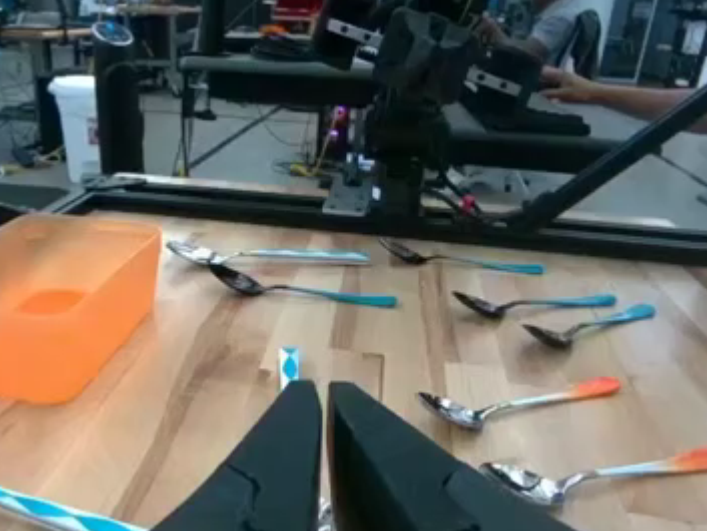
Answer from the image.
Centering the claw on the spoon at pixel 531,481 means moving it thirteen centimetres right and fifteen centimetres down.
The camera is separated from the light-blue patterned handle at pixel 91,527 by thirty centimetres.
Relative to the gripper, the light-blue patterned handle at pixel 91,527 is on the left.
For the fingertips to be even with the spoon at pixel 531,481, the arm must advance nineteen centimetres.
